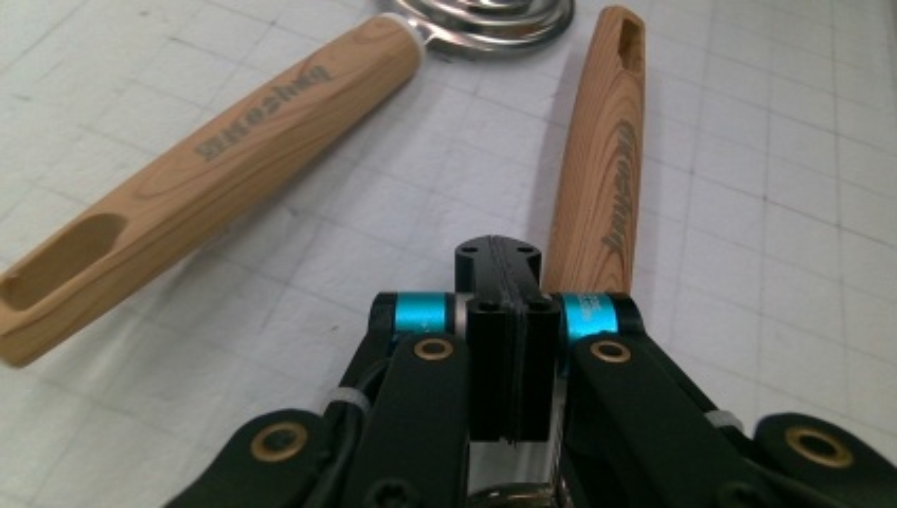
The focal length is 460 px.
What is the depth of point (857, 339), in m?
0.125
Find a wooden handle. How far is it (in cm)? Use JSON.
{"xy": [238, 157], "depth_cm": 10.2}
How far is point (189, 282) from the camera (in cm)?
11.2
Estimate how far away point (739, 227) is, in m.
0.136
